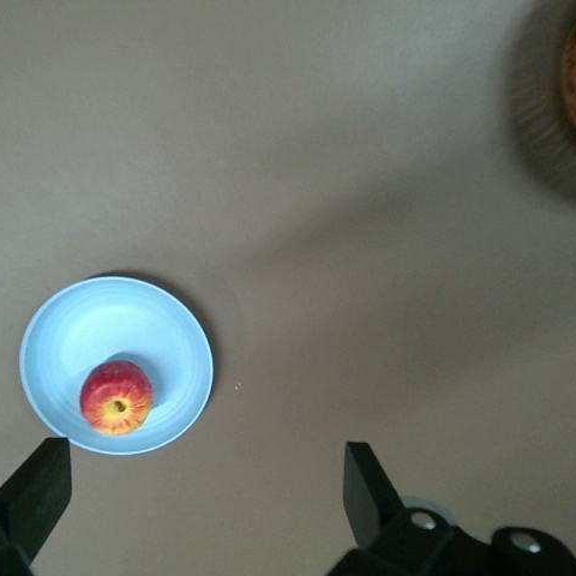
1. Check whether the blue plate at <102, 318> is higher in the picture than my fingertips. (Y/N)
Y
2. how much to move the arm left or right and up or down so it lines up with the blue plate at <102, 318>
left by 13.3 centimeters and up by 0.7 centimeters
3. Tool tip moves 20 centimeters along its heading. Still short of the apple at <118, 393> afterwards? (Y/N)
Y
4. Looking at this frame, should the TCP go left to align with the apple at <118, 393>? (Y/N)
Y
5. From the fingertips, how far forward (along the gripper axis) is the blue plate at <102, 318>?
32.7 centimeters
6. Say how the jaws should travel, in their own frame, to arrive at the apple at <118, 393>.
left by 10.5 centimeters, down by 5.9 centimeters and forward by 28.0 centimeters
